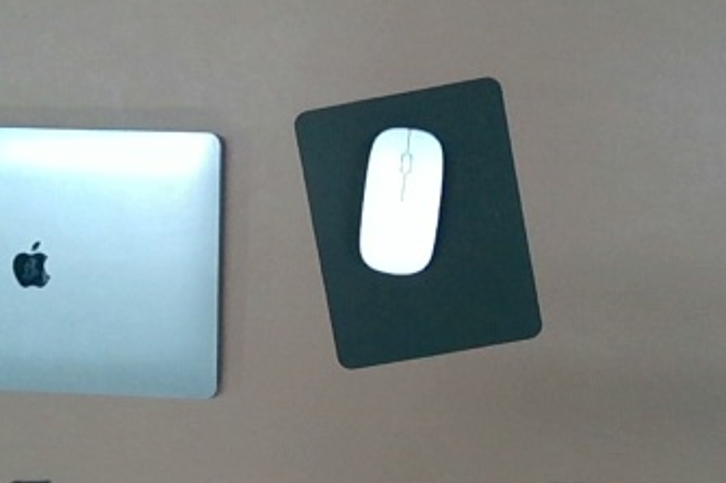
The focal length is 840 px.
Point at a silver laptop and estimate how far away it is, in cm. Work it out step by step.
Pixel: (46, 260)
Edges: (29, 389), (35, 131)
Span in pixels = √((35 − 29)² + (389 − 131)²) = 258 px
Real span ≈ 20.7 cm
Distance = focal length × real span / span in pixels = 840 × 20.7 / 258 = 67.4 cm
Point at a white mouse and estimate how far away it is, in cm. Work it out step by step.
Pixel: (402, 196)
Edges: (392, 274), (411, 128)
Span in pixels = √((411 − 392)² + (274 − 128)²) = 147 px
Real span ≈ 11.3 cm
Distance = focal length × real span / span in pixels = 840 × 11.3 / 147 = 64.6 cm
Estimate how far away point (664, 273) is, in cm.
65.9
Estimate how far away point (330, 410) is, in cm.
67.4
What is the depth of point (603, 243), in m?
0.660
